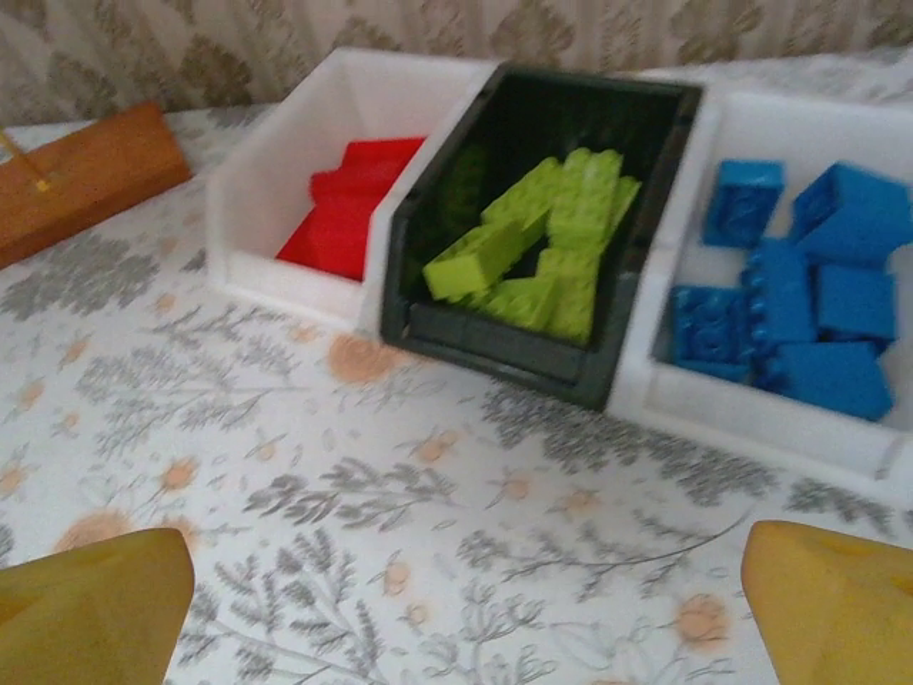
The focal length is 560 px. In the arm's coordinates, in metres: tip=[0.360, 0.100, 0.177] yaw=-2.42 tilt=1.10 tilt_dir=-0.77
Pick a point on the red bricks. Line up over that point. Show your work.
Red bricks: pixel (350, 214)
Going straight down, the gripper lands at: (529, 674)
Gap right in the picture ≈ -0.083 m
Gap up in the picture ≈ 0.237 m
Picture right, in the arm's axes = (cos(yaw), sin(yaw)) = (cos(-2.42), sin(-2.42)) = (-0.751, -0.661)
Picture up, in the arm's axes = (-sin(yaw), cos(yaw)) = (0.661, -0.751)
Move = gap right × picture right + gap up × picture up = -0.083 × (-0.751, -0.661) + 0.237 × (0.661, -0.751) = (0.219, -0.123) m
Target = tip + move = (0.360, 0.100) + (0.219, -0.123) = (0.579, -0.023) m
Distance to move = √(0.219² + (-0.123)²) = 0.251 m
Already lined up (within 0.02 m)? 0.251 ≥ 0.02, so no
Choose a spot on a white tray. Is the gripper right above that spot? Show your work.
White tray: pixel (271, 229)
Going straight down, the gripper lands at: (529, 674)
Gap right in the picture ≈ -0.139 m
Gap up in the picture ≈ 0.246 m
Picture right, in the arm's axes = (cos(yaw), sin(yaw)) = (cos(-2.42), sin(-2.42)) = (-0.751, -0.661)
Picture up, in the arm's axes = (-sin(yaw), cos(yaw)) = (0.661, -0.751)
Move = gap right × picture right + gap up × picture up = -0.139 × (-0.751, -0.661) + 0.246 × (0.661, -0.751) = (0.267, -0.093) m
Target = tip + move = (0.360, 0.100) + (0.267, -0.093) = (0.627, 0.007) m
Distance to move = √(0.267² + (-0.093)²) = 0.283 m
Lined up (within 0.02 m)? 0.283 ≥ 0.02, so no
